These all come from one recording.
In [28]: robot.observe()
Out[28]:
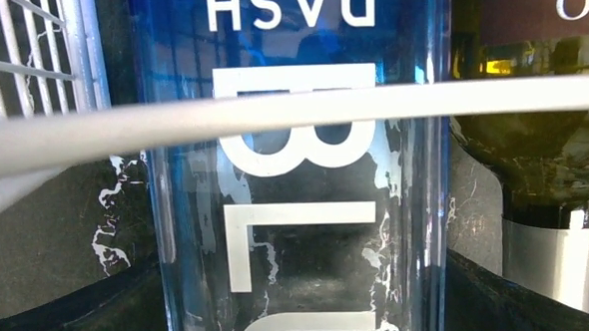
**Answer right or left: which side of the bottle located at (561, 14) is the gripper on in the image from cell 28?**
Left.

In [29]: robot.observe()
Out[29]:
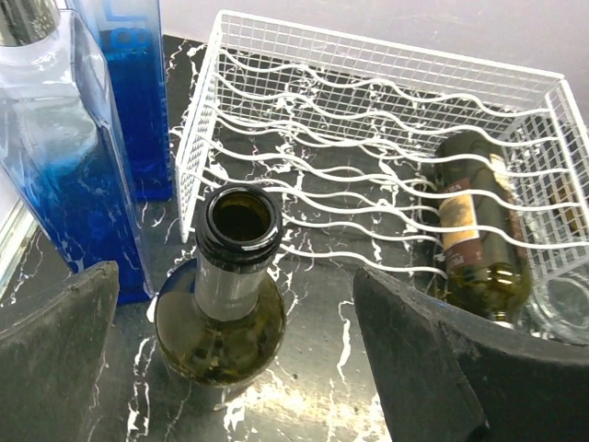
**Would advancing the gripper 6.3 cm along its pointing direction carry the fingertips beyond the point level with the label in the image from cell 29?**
No.

